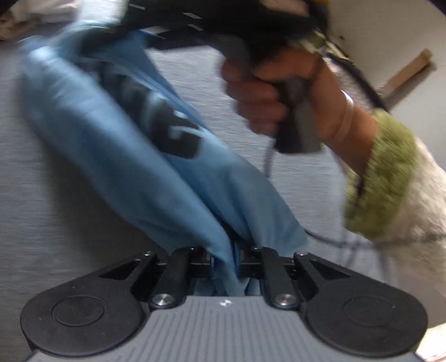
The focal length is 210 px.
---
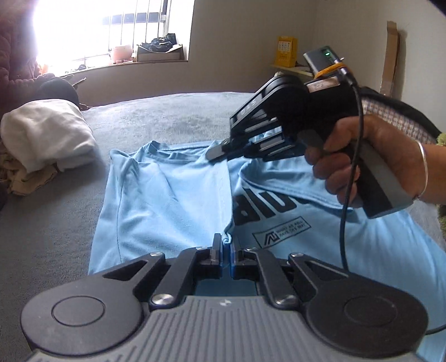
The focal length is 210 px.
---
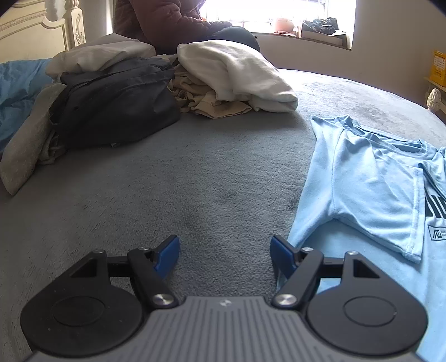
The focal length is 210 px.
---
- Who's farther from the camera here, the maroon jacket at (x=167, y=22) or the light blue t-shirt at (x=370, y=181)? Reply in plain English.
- When the maroon jacket at (x=167, y=22) and the light blue t-shirt at (x=370, y=181) are compared by camera distance, the farther is the maroon jacket.
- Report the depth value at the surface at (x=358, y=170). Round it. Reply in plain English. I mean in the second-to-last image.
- Seen from the camera, the surface at (x=358, y=170) lies at a depth of 0.14 metres.
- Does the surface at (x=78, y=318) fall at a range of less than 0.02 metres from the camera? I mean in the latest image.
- No
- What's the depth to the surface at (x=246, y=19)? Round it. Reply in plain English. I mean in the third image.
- From the look of it, the surface at (x=246, y=19) is 1.62 metres from the camera.
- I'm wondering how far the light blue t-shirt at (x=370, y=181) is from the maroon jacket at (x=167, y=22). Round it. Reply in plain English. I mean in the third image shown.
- The maroon jacket at (x=167, y=22) and the light blue t-shirt at (x=370, y=181) are 0.61 metres apart.
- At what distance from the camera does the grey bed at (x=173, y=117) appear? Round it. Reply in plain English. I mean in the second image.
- Relative to the camera, the grey bed at (x=173, y=117) sits at a depth of 0.50 metres.
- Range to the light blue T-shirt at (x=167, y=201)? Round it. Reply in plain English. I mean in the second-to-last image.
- The depth of the light blue T-shirt at (x=167, y=201) is 0.23 metres.
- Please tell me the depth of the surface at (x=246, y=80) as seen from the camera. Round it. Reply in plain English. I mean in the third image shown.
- The depth at the surface at (x=246, y=80) is 0.31 metres.
